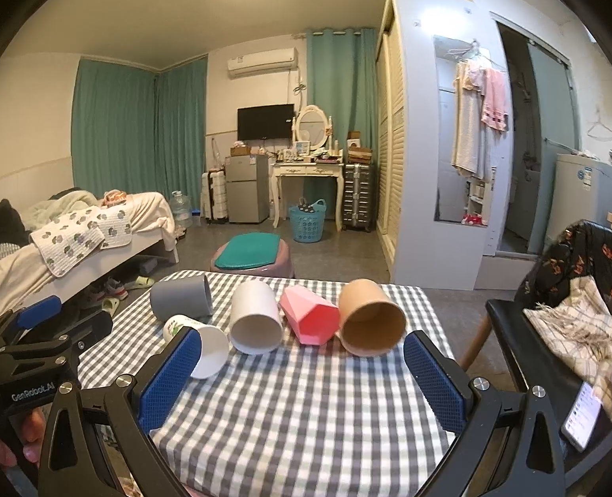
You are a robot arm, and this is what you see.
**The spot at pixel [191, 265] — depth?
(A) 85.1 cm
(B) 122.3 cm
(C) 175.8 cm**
(C) 175.8 cm

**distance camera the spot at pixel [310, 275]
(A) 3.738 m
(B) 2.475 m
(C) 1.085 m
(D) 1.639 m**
(D) 1.639 m

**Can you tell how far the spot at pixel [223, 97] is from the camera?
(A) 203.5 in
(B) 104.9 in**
(B) 104.9 in

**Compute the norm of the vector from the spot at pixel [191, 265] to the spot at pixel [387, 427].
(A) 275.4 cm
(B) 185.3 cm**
(B) 185.3 cm

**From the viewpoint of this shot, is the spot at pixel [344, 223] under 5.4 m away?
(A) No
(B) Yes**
(B) Yes

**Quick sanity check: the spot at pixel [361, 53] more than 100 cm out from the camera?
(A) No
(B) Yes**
(B) Yes

